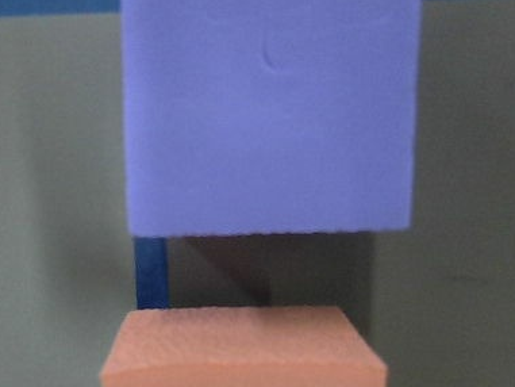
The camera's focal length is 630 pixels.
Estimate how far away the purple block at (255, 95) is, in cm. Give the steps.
True span ≈ 5.8 cm
Endpoints: (125, 95), (414, 95)
Apparent span = 414 - 125 = 289 px
Distance from the camera = focal length * true span / apparent span = 630 * 5.8 / 289 = 12.6 cm
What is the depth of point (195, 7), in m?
0.124
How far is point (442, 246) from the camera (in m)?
0.193
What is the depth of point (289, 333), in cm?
14.7
